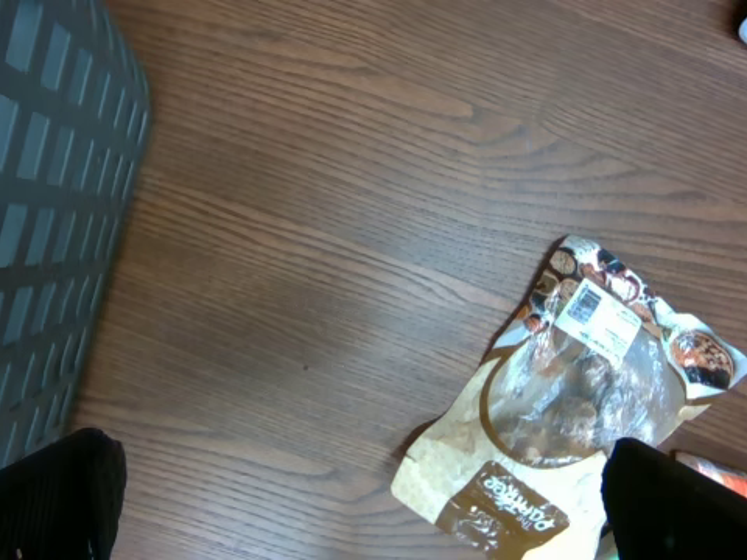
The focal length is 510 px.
Say whether the white barcode label seen at (x=598, y=321) is less than 20 centimeters from the pincer tips. Return JSON.
=> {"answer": false}
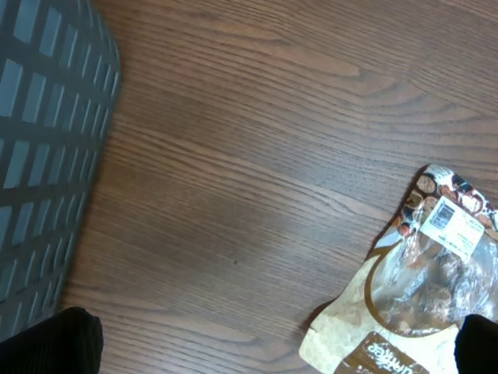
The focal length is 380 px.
Say whether the white label seen at (x=452, y=227) is less than 13 centimeters from the pincer tips. Return JSON.
=> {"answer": false}
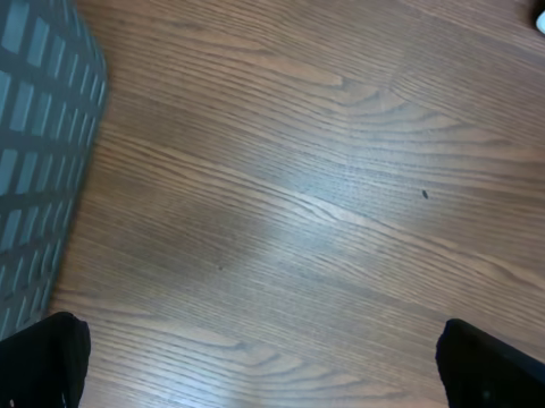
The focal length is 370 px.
Say whether the dark grid-walled basket seen at (x=2, y=85) is less than 14 centimeters from the pincer tips. Return JSON.
=> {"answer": false}
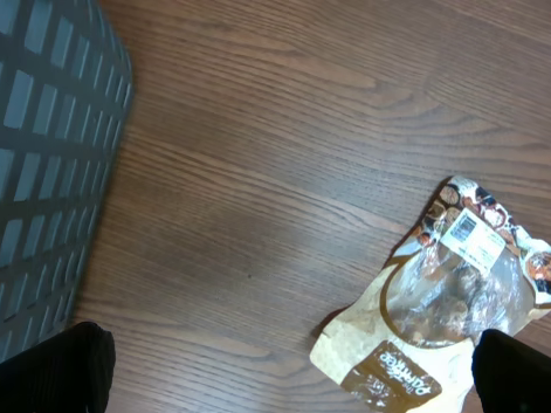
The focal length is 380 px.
Say whether the tan snack pouch seen at (x=472, y=279) is less than 44 centimeters from the pincer tips. Return JSON.
=> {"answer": true}
